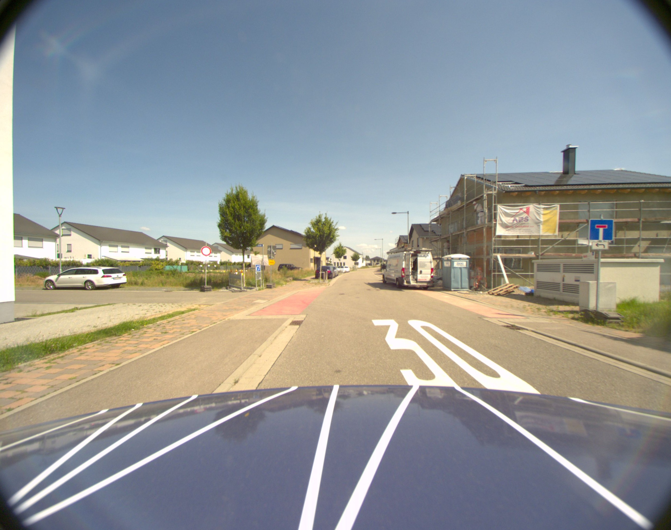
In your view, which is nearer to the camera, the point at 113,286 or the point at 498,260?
the point at 498,260

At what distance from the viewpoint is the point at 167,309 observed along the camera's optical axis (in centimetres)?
882

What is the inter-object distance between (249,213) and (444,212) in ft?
57.4

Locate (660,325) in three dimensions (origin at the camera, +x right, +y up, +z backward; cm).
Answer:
(799, -142, -581)

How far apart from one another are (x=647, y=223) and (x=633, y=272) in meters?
8.89

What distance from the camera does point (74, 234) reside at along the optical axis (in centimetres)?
4180

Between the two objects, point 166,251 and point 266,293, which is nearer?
point 266,293

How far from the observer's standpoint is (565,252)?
46.9ft

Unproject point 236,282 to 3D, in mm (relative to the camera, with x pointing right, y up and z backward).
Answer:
(-7040, -1089, -16633)

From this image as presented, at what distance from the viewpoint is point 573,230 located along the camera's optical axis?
46.7 feet

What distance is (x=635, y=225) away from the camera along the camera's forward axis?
13.5 metres

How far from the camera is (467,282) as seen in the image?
45.9 feet

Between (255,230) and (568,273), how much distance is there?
49.6 feet

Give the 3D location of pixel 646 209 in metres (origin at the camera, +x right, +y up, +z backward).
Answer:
(18.31, 3.43, -13.95)

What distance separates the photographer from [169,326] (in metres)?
6.53

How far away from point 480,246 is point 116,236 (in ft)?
200

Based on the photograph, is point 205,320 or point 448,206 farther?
point 448,206

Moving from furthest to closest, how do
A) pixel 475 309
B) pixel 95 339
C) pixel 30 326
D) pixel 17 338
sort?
pixel 475 309 → pixel 30 326 → pixel 17 338 → pixel 95 339

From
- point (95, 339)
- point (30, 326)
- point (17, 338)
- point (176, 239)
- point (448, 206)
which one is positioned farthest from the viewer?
point (176, 239)

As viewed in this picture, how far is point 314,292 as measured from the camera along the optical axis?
47.3 feet

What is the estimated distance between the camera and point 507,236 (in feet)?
44.8

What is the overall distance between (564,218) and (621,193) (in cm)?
326

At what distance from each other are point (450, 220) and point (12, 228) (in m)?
25.7
